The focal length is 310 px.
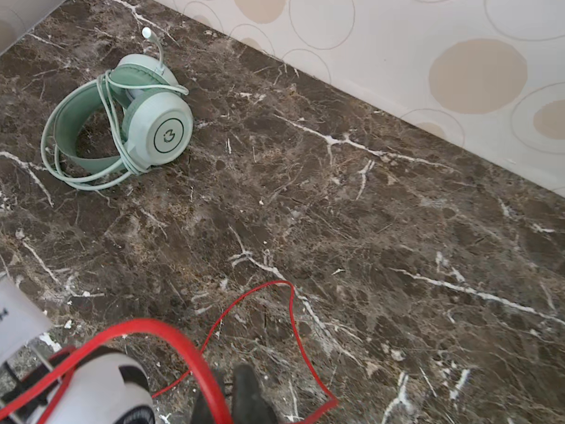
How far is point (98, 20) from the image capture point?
556 mm

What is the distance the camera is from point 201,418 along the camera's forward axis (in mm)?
71

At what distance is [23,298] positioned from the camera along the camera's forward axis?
140 millimetres

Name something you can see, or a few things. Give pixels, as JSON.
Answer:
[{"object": "mint headset", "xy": [121, 123]}]

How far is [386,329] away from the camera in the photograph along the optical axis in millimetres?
416

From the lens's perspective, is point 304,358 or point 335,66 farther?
point 335,66

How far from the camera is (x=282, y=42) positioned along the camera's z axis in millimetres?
541

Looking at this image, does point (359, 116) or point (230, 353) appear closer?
point (230, 353)

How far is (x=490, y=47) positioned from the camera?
1.364ft

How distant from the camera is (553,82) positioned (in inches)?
16.42

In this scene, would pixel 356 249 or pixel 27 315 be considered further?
pixel 356 249

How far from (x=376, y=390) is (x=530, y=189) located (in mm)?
353

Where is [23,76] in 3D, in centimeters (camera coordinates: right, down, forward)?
(-46.9, -23.1, 49.0)

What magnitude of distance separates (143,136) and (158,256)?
153 millimetres

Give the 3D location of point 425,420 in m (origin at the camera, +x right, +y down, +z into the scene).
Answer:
(0.153, 0.216, 0.385)

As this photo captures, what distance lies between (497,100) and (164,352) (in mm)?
524

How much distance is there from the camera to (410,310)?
42.8 centimetres

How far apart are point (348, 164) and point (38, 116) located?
1.697ft
